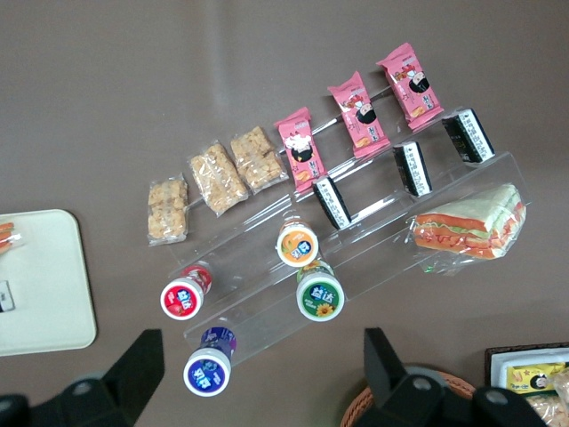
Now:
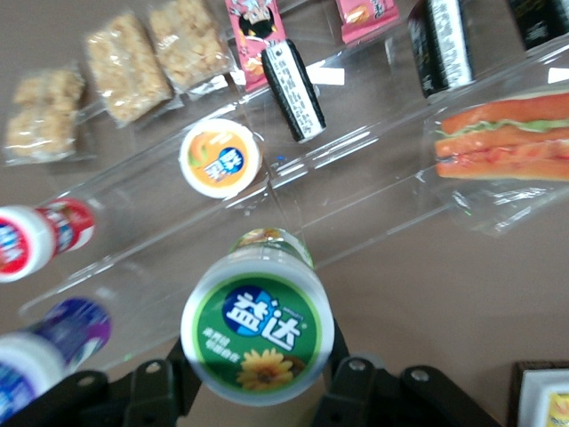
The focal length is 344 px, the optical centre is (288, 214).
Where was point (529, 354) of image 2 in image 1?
[495, 343]
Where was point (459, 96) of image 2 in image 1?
[424, 200]
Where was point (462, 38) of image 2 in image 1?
[423, 169]
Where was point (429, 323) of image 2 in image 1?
[424, 326]
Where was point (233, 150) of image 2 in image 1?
[305, 242]
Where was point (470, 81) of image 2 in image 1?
[429, 191]
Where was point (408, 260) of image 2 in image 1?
[406, 284]
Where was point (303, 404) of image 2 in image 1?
[342, 388]
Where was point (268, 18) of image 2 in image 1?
[308, 148]
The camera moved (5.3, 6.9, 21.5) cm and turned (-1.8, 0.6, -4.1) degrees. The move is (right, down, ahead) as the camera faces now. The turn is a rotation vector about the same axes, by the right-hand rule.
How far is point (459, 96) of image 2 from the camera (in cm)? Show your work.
In image 1: (424, 200)
Lens distortion: small
Corrected for the turn = (424, 200) rotated by (1.8, -0.6, 4.1) degrees = (421, 199)
Shift in y = 199 - 96 = 103 px
Pixels from centre = 199 - 214 = -15 px
Depth = (focal length × move down - pixels from centre × move ahead) / shift = (344 × 6.9 - (-15) × 21.5) / 103 = (2373.6 - (-322.5)) / 103 = 2696.1 / 103 = 26.2 cm
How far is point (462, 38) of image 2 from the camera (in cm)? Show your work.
In image 1: (423, 169)
Lens distortion: small
Corrected for the turn = (423, 169) rotated by (1.8, -0.6, 4.1) degrees = (423, 168)
Shift in y = 168 - 38 = 130 px
Pixels from centre = 168 - 214 = -46 px
Depth = (focal length × move down - pixels from centre × move ahead) / shift = (344 × 6.9 - (-46) × 21.5) / 130 = (2373.6 - (-989)) / 130 = 3362.6 / 130 = 25.9 cm
